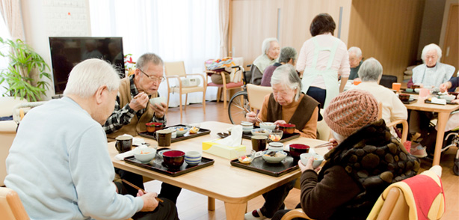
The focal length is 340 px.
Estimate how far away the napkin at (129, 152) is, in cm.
168.8
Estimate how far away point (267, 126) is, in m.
2.19
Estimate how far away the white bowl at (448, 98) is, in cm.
345.7
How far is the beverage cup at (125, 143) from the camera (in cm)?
176.6
